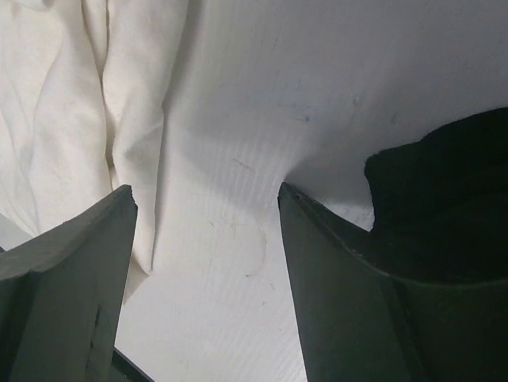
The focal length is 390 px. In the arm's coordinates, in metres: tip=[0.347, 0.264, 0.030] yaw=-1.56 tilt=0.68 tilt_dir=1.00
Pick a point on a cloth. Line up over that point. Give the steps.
Cloth: pixel (32, 67)
Going straight down, the gripper lands at: (232, 171)
Error right in the image ≈ -0.082 m
Error up in the image ≈ 0.038 m
Image right, in the arm's axes = (cos(yaw), sin(yaw)) = (cos(-1.56), sin(-1.56)) = (0.011, -1.000)
Image up, in the arm's axes = (-sin(yaw), cos(yaw)) = (1.000, 0.011)
Move = error right × image right + error up × image up = -0.082 × (0.011, -1.000) + 0.038 × (1.000, 0.011) = (0.037, 0.082) m
Target = tip + move = (0.347, 0.264) + (0.037, 0.082) = (0.384, 0.346) m
Length of the move = √(0.037² + 0.082²) = 0.090 m
Lined up before the move (within 0.02 m)? 0.090 ≥ 0.02, so no
